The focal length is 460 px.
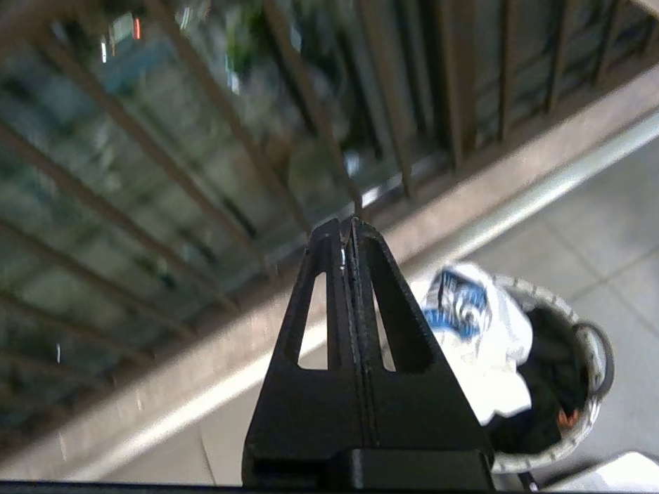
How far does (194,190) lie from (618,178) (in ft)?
3.948

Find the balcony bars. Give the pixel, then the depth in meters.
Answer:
(247, 135), 0.802 meters

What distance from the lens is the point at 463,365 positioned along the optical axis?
0.850m

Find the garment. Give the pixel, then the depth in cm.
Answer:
[480, 339], 86.6 cm

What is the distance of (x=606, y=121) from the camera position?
1.163 meters

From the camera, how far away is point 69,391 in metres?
1.155

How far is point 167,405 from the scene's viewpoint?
1201 millimetres

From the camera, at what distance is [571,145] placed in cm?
116.4

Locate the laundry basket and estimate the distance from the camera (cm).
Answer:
[588,415], 86.4 cm

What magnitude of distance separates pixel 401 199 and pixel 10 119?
84.0 centimetres

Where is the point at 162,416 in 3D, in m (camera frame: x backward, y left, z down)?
(-1.196, 0.450, 0.455)

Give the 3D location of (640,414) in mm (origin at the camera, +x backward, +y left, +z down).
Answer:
(-1143, -752, 407)

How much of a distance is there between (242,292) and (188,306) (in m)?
0.140

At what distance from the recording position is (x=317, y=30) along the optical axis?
2.387ft

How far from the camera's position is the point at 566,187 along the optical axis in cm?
134.3

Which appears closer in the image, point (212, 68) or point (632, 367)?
point (212, 68)

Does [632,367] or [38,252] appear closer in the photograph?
[38,252]

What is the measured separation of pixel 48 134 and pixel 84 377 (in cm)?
70.4

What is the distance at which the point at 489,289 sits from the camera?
3.005 ft

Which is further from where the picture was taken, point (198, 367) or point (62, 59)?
point (198, 367)
